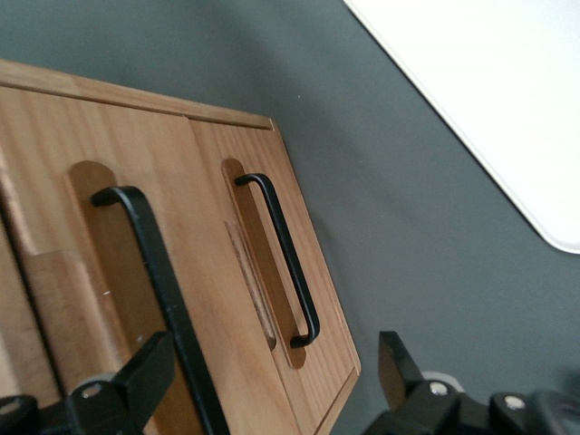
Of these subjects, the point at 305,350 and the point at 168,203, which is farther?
the point at 305,350

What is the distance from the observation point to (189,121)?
29.1 cm

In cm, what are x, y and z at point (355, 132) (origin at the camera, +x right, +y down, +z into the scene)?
(7.0, -9.7, 39.8)

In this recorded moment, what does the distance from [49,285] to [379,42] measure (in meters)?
0.37

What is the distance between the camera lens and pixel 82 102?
0.21m

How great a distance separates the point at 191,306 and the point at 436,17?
34.8cm

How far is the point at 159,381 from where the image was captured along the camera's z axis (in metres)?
0.13

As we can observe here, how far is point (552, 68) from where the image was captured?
1.007 ft

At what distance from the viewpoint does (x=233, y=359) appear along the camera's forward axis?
0.25 metres

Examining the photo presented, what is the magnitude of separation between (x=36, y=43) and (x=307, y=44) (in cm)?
49.2

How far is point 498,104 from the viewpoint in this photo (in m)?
0.33

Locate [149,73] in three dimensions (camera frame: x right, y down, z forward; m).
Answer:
(-0.217, -0.216, 0.520)

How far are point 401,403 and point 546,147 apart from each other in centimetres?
32.0

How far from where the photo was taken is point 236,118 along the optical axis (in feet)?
1.18

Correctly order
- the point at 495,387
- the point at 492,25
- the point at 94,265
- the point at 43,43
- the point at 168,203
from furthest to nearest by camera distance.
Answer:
the point at 43,43, the point at 495,387, the point at 492,25, the point at 168,203, the point at 94,265

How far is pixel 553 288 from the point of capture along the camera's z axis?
1.106 feet

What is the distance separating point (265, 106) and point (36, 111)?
293mm

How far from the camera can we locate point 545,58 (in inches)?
12.12

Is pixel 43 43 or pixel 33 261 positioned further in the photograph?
pixel 43 43

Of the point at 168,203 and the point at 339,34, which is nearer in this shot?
the point at 168,203

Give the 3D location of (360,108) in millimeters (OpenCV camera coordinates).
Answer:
(74, -123, 391)

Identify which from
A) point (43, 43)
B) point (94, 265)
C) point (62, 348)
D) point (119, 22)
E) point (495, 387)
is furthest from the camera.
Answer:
point (43, 43)

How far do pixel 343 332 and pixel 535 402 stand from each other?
1.147 feet
